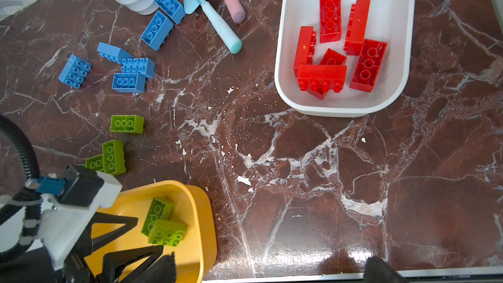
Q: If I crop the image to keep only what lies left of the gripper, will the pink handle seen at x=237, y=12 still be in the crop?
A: yes
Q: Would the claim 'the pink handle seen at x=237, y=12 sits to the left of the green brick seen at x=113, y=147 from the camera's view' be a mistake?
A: yes
